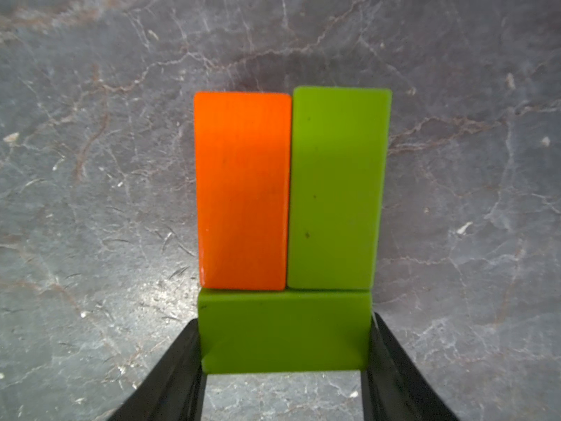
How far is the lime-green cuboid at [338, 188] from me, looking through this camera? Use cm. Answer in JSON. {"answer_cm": 7.8}
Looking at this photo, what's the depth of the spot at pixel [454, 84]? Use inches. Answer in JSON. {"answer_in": 4.0}
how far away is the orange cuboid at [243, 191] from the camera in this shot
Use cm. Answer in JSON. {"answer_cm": 7.7}
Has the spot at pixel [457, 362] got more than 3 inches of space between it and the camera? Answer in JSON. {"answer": true}
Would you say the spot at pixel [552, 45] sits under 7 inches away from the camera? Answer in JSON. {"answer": true}
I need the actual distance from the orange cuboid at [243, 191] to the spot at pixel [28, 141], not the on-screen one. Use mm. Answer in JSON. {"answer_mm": 102}
